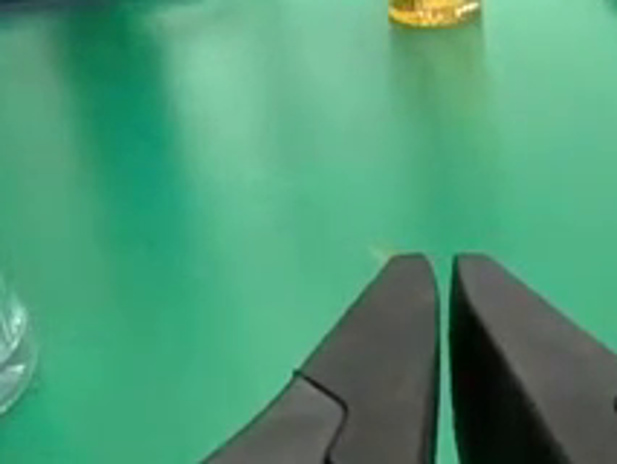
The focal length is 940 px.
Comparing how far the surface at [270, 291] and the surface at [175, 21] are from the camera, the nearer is the surface at [270, 291].
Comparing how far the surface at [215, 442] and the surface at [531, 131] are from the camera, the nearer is the surface at [215, 442].
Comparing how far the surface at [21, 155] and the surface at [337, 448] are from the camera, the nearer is the surface at [337, 448].
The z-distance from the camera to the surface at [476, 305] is 3.5 in.
